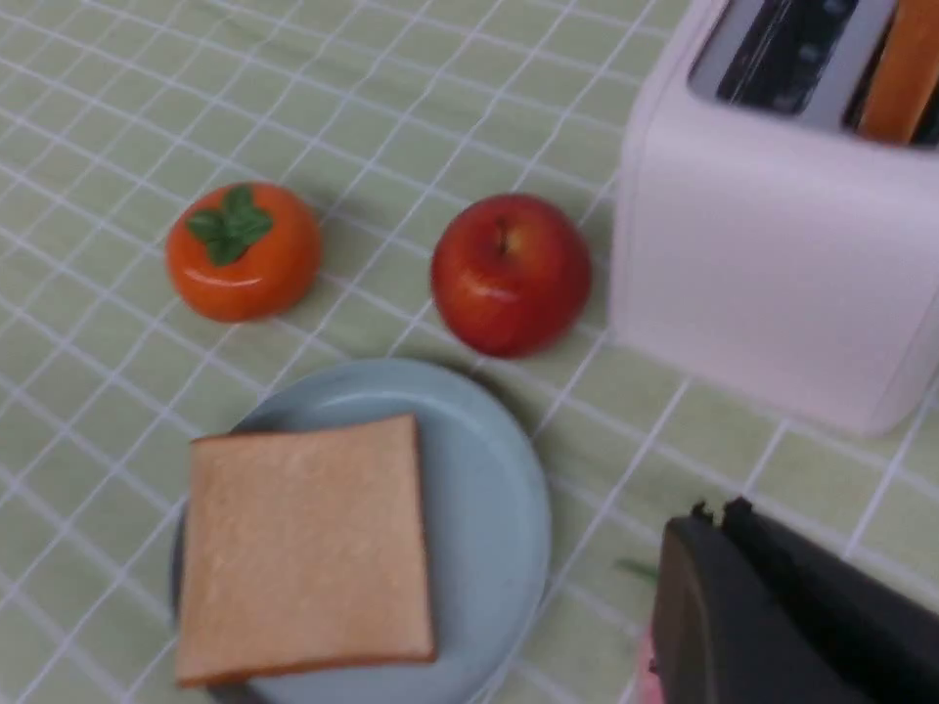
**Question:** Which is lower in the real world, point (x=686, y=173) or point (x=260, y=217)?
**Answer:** Point (x=260, y=217).

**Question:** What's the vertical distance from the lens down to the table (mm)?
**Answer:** 411 millimeters.

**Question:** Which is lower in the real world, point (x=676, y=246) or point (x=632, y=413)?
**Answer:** Point (x=632, y=413).

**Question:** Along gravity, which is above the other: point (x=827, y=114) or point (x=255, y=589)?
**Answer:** Point (x=827, y=114).

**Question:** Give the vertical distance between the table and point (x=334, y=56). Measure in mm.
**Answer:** 0 millimeters.

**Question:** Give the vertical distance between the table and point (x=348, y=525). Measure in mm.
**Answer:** 29 millimeters.

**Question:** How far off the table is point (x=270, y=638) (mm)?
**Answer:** 35 millimeters.

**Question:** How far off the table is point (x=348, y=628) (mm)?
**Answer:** 31 millimeters.

